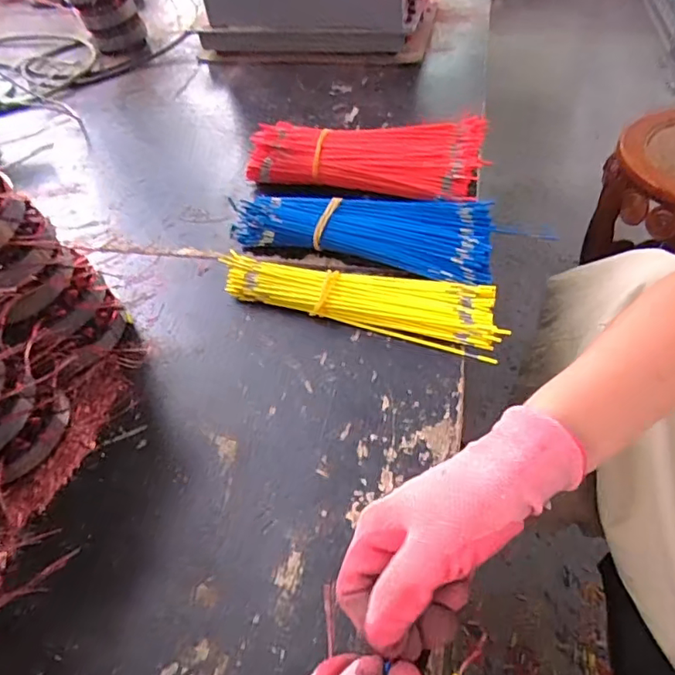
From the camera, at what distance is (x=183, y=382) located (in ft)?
1.50

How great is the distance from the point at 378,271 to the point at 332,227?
6.0 centimetres

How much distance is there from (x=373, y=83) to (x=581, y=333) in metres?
0.46

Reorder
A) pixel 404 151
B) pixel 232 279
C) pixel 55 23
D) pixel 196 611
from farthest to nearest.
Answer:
pixel 55 23
pixel 404 151
pixel 232 279
pixel 196 611

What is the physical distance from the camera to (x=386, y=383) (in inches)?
16.85

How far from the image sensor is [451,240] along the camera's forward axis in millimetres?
494

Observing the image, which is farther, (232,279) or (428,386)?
(232,279)

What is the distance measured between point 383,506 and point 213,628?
0.433 ft

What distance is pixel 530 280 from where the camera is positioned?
1203mm

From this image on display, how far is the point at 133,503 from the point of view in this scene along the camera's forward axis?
397 mm

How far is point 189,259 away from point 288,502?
10.80 inches

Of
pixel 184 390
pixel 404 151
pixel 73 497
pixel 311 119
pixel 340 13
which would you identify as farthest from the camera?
pixel 340 13

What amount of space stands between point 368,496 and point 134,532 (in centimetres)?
15.5

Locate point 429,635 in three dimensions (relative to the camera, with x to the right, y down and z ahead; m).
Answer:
(0.046, 0.146, 0.278)

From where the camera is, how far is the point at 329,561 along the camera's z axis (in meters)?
0.35

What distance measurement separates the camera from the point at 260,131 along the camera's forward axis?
0.60 metres

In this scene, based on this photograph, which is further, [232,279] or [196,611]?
[232,279]

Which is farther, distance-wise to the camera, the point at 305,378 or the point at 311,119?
the point at 311,119

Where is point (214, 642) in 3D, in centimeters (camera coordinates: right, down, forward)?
(-6.8, 17.2, 33.1)

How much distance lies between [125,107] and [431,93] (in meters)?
0.43

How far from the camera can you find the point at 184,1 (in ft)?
3.32

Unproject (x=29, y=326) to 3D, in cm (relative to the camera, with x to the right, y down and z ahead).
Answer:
(-22.4, -0.9, 43.0)

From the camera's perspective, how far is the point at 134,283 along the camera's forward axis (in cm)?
53.1
